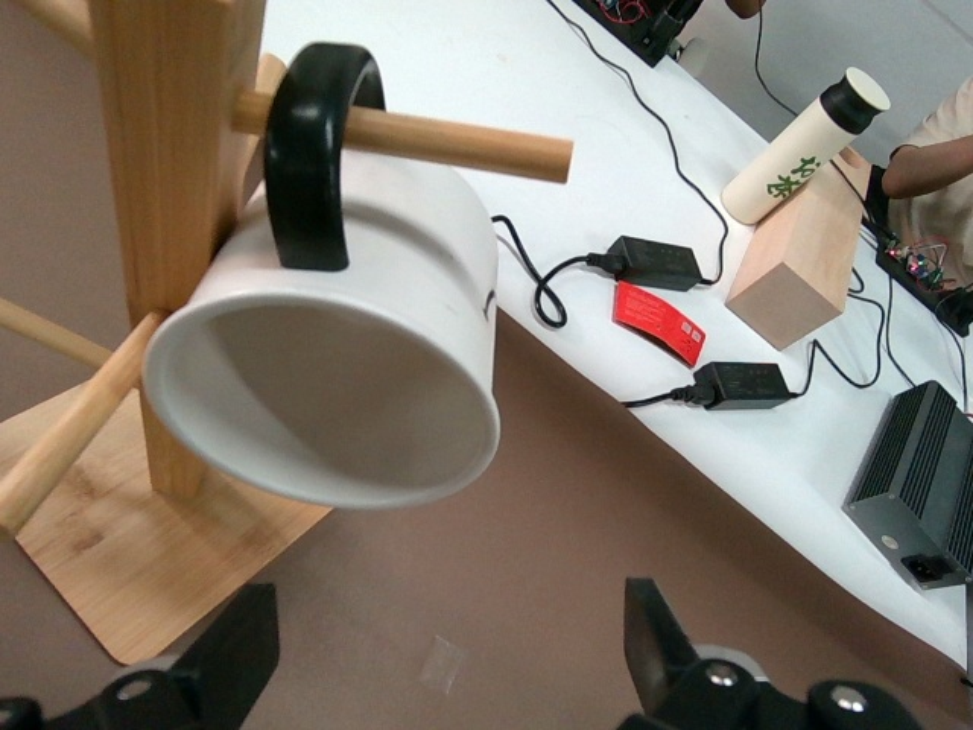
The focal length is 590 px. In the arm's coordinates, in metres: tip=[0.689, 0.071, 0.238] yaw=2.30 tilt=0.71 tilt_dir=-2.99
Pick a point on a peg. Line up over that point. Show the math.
Peg: pixel (456, 145)
Going straight down, the gripper lands at: (309, 646)
Offset right in the picture: about -0.030 m (as if seen from straight overhead; perspective puts the point's pixel right of the landing spot)
Offset up in the picture: about 0.086 m
Picture right, in the arm's axes = (cos(yaw), sin(yaw)) = (cos(2.30), sin(2.30)) = (-0.666, 0.746)
Picture up, in the arm's axes = (-sin(yaw), cos(yaw)) = (-0.746, -0.666)
Move = offset right * picture right + offset up * picture up = -0.030 * (-0.666, 0.746) + 0.086 * (-0.746, -0.666) = (-0.044, -0.080) m
Goal = tip + move = (0.689, 0.071) + (-0.044, -0.080) = (0.645, -0.009) m
Length of the move = sqrt((-0.044)^2 + (-0.080)^2) = 0.091 m
Lined up before the move (within 0.02 m)? 0.091 >= 0.02, so no
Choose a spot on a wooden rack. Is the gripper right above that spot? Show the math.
Wooden rack: pixel (160, 169)
Going straight down, the gripper lands at: (309, 646)
Offset right in the picture: about -0.093 m
Offset up in the picture: about 0.087 m
Picture right, in the arm's axes = (cos(yaw), sin(yaw)) = (cos(2.30), sin(2.30)) = (-0.666, 0.746)
Picture up, in the arm's axes = (-sin(yaw), cos(yaw)) = (-0.746, -0.666)
Move = offset right * picture right + offset up * picture up = -0.093 * (-0.666, 0.746) + 0.087 * (-0.746, -0.666) = (-0.003, -0.127) m
Goal = tip + move = (0.689, 0.071) + (-0.003, -0.127) = (0.686, -0.056) m
Length of the move = sqrt((-0.003)^2 + (-0.127)^2) = 0.127 m
Lined up (within 0.02 m)? 0.127 >= 0.02, so no
